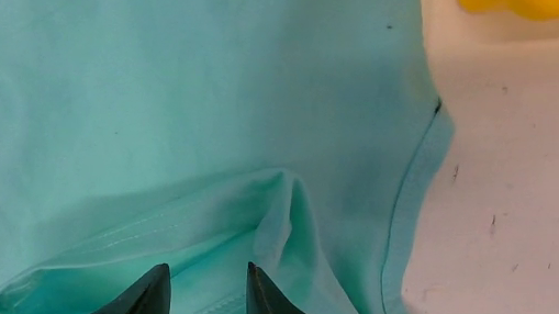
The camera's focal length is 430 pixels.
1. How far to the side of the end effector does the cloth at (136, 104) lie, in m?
That's 0.035 meters left.
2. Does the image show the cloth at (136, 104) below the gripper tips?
No.
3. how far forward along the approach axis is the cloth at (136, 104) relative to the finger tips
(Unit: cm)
The cloth at (136, 104) is 9.0 centimeters ahead.
